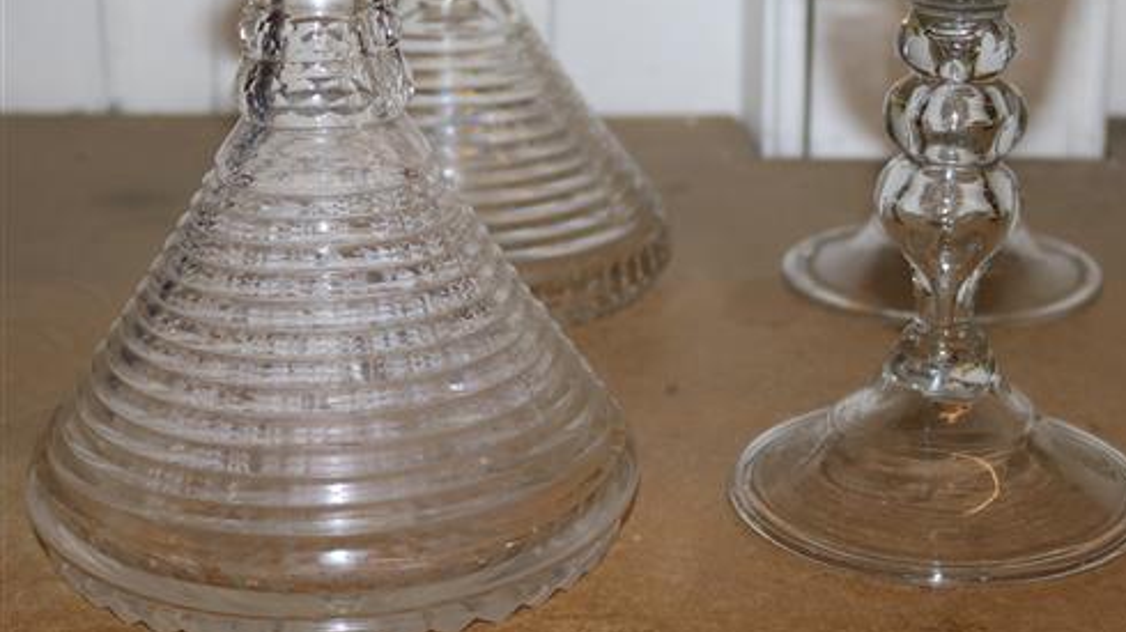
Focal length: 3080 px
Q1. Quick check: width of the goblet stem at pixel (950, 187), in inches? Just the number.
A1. 1.3

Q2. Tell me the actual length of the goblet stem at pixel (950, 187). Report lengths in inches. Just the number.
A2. 3.8

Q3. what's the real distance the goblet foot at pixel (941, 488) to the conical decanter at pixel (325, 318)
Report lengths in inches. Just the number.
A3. 6.6

